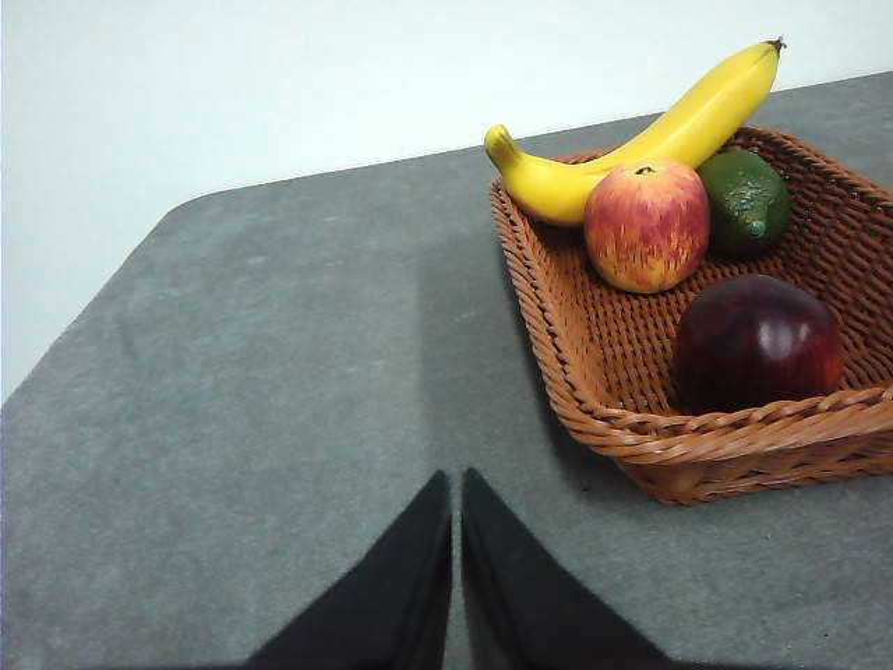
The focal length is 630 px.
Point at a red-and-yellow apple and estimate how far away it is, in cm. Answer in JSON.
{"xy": [646, 226], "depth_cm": 33.9}
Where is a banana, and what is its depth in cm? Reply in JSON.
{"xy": [553, 189], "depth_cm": 39.3}
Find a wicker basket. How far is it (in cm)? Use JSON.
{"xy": [600, 338], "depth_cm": 34.5}
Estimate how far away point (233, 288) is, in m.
0.50
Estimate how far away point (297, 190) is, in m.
0.69
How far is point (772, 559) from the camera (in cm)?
23.2
